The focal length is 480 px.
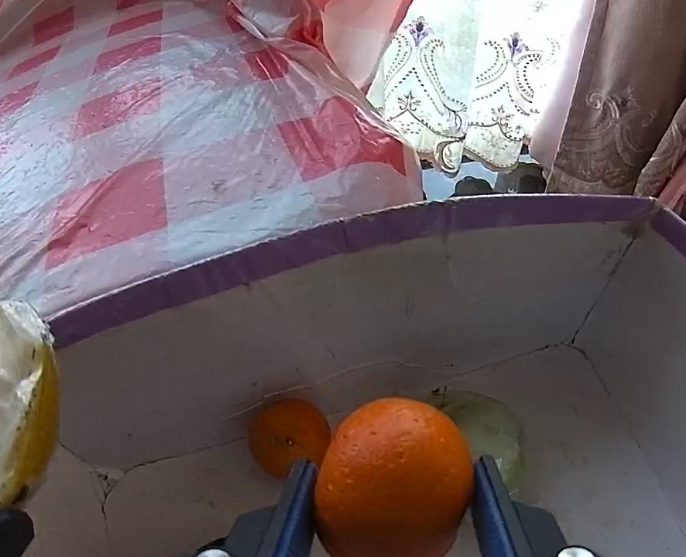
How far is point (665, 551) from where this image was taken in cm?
17.4

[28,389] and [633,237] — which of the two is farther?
[633,237]

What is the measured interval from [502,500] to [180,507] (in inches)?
7.03

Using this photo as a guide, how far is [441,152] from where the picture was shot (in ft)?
3.527

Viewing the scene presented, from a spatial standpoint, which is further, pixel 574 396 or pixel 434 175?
pixel 434 175

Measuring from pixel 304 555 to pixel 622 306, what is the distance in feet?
0.679

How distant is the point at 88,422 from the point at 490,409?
0.601ft

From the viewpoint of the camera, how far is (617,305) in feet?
0.728

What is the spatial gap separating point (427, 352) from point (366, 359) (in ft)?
0.104

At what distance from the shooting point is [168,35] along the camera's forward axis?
34.8 centimetres

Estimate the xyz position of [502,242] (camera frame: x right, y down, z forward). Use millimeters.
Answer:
(65, -16, 190)

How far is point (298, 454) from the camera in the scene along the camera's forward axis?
0.198 meters

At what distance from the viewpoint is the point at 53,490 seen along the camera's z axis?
168 millimetres

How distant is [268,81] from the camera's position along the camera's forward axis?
260 millimetres

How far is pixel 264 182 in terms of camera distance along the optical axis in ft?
0.633

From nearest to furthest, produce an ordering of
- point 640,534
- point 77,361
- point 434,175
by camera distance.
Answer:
point 77,361
point 640,534
point 434,175

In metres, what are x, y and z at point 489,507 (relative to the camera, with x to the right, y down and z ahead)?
(0.030, 0.048, 0.088)
